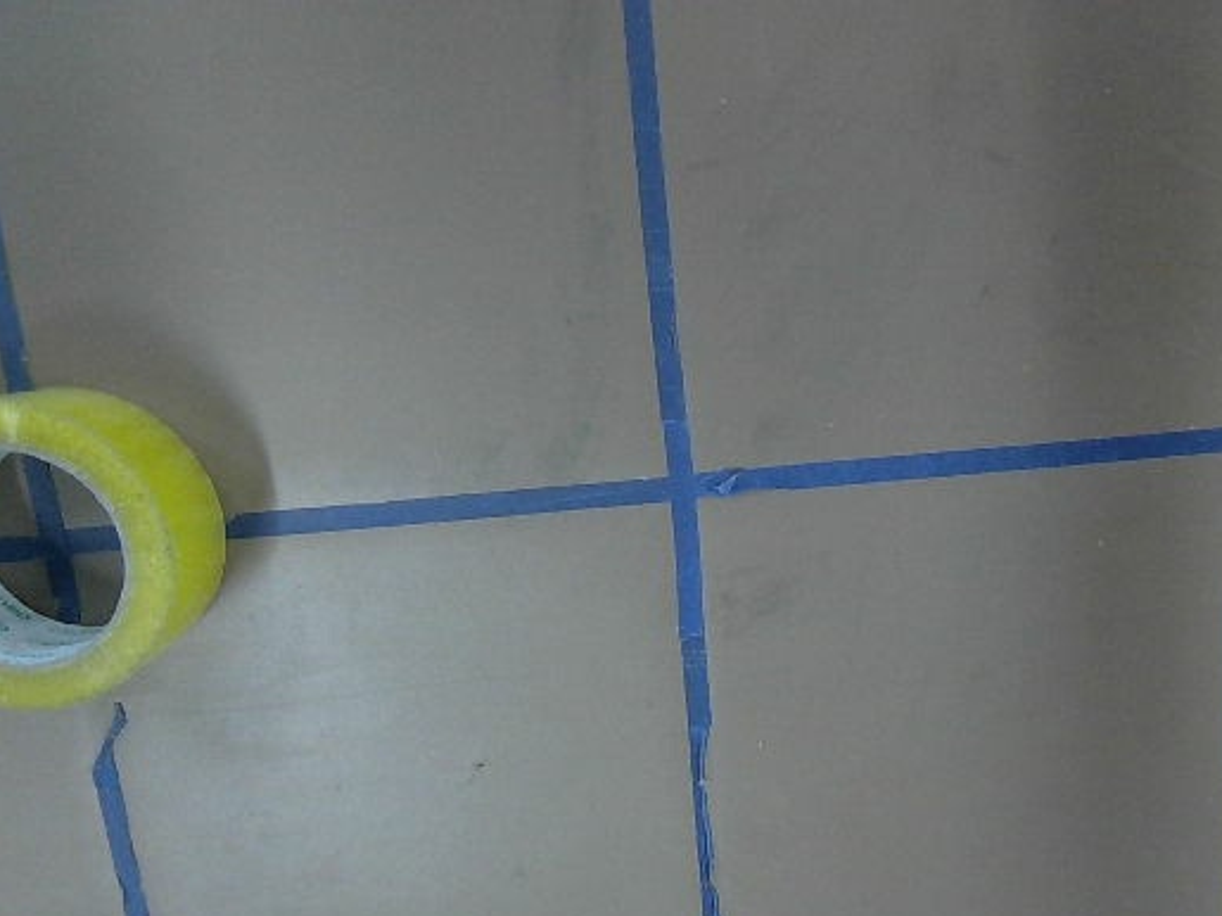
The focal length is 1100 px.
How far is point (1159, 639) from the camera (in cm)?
46.6
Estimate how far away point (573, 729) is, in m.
0.461
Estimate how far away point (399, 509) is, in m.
0.434
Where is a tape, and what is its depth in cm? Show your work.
Pixel: (24, 658)
Opposite edges: (92, 392), (92, 696)
Apparent size = 696 - 392 = 304 px
Real size ≈ 11.0 cm
Distance = focal length · real size / apparent size = 1100 · 11.0 / 304 = 39.8 cm
